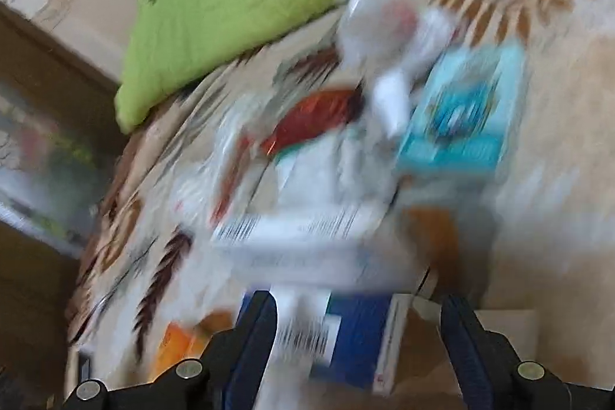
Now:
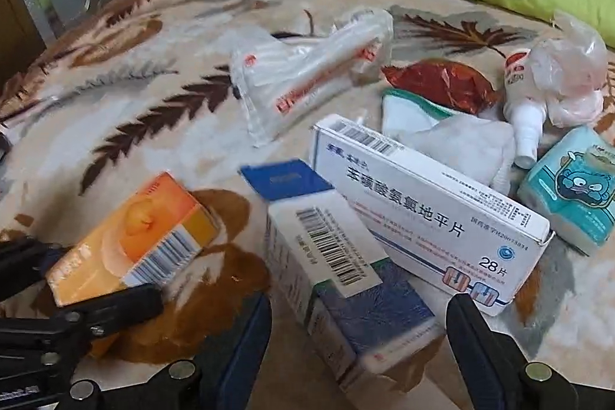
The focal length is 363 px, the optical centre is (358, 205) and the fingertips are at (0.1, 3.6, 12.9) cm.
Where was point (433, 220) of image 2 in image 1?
[302, 266]
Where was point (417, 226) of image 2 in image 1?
[301, 276]
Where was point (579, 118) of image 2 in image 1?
[429, 53]
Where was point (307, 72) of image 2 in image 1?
[215, 187]
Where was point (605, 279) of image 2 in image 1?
[538, 193]
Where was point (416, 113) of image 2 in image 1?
[296, 162]
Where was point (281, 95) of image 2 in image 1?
[209, 217]
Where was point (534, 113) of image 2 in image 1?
[387, 83]
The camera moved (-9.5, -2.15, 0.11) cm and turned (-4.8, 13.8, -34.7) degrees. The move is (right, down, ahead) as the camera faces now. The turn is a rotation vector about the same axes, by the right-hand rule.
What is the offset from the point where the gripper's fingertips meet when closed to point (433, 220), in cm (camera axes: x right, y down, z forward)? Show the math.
Same point in image 1: (302, 266)
Lens distortion: small
Corrected for the turn = (302, 266) rotated by (4.8, -13.8, 34.7) degrees = (195, 168)
Disparity in x = 195 - 433 = -238 px
Pixels from centre = 195 - 358 = -163 px
Depth = (focal length * move right - pixels from centre * move ahead) / disparity = (363 * (-9.5) - (-163) * 0.11) / (-238) = (-3448.5 - (-17.93)) / (-238) = -3430.57 / (-238) = 14.4 cm
Right of the camera = (x - centre x) * depth / focal length = (433 - 358) * 14.4 / 363 = 3.0 cm
Down from the camera = (y - centre y) * depth / focal length = (220 - 205) * 14.4 / 363 = 0.6 cm
Offset = (right, down, depth) - fingertips = (3.0, 0.6, 14.4) - (0.1, 3.6, 12.9) = (2.9, -3.0, 1.5) cm
Between the fingers? no
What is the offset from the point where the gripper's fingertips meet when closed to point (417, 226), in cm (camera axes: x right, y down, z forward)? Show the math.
Same point in image 1: (301, 276)
Lens distortion: small
Corrected for the turn = (301, 276) rotated by (4.8, -13.8, 34.7) degrees = (188, 176)
Disparity in x = 188 - 417 = -229 px
Pixels from centre = 188 - 358 = -170 px
Depth = (focal length * move right - pixels from centre * move ahead) / disparity = (363 * (-9.5) - (-170) * 0.11) / (-229) = (-3448.5 - (-18.7)) / (-229) = -3429.8 / (-229) = 15.0 cm
Right of the camera = (x - centre x) * depth / focal length = (417 - 358) * 15.0 / 363 = 2.4 cm
Down from the camera = (y - centre y) * depth / focal length = (226 - 205) * 15.0 / 363 = 0.9 cm
Offset = (right, down, depth) - fingertips = (2.4, 0.9, 15.0) - (0.1, 3.6, 12.9) = (2.3, -2.7, 2.1) cm
Between the fingers? no
